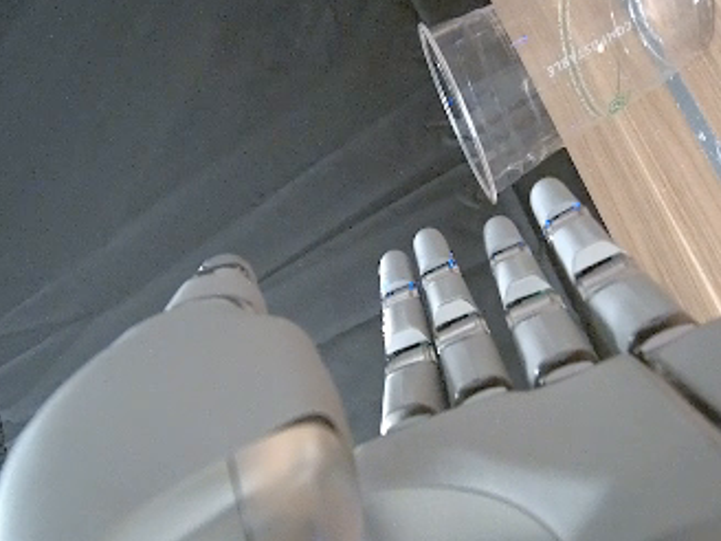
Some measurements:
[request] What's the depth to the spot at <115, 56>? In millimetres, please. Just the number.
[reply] 766
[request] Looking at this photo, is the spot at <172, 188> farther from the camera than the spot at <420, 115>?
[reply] yep
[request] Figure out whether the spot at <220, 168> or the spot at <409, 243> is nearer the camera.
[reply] spot at <409, 243>
